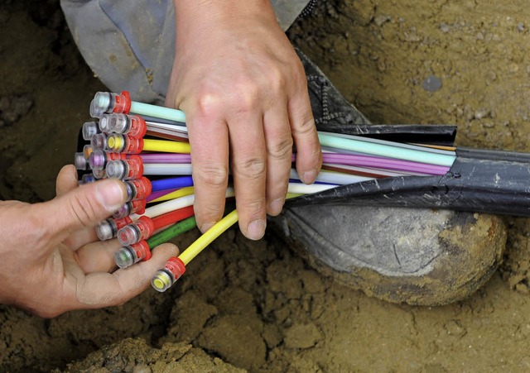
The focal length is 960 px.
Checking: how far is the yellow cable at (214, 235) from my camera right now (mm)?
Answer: 563 mm.
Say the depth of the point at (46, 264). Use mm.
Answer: 537 mm.
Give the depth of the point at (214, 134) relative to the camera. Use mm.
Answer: 536 mm.
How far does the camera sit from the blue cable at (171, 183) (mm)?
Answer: 571 mm.
